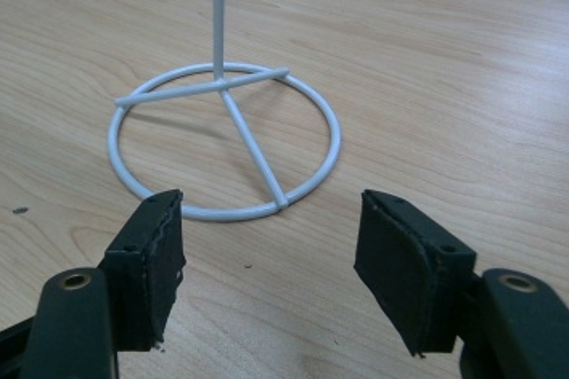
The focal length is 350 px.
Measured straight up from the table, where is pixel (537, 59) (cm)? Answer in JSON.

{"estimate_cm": 0.0}

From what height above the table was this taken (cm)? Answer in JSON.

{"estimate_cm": 14.0}

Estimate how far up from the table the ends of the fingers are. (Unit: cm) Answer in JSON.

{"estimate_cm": 4.9}

